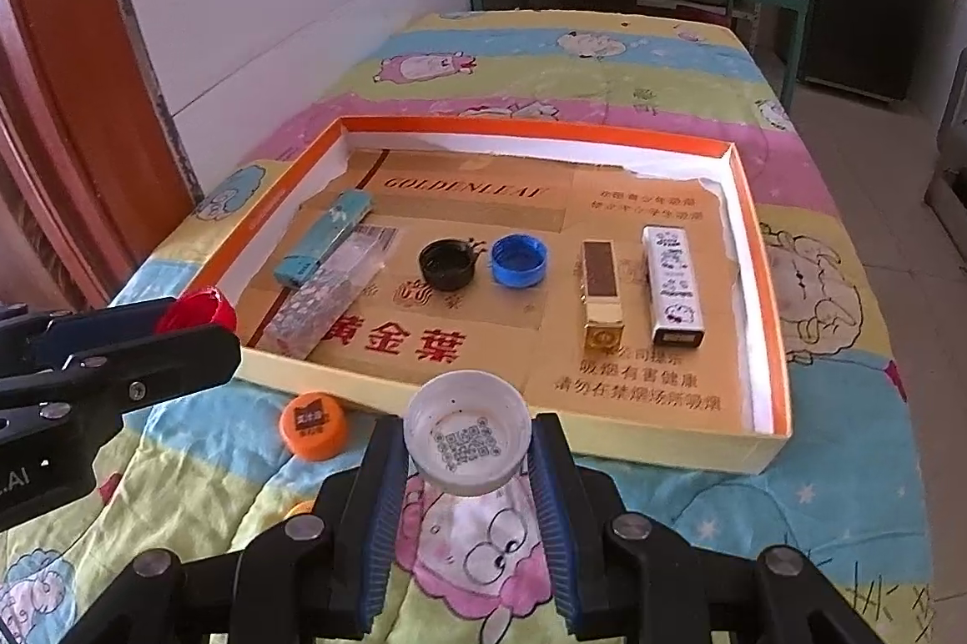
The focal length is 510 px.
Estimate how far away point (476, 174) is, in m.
0.359
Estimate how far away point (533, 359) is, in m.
0.241
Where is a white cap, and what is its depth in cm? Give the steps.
Location: (468, 440)
Edges: (467, 370), (467, 497)
Apparent span = 497 - 370 = 127 px
Physical span ≈ 3.1 cm
Distance = focal length × physical span / apparent span = 510 × 3.1 / 127 = 12.4 cm
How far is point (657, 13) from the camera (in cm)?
155.0
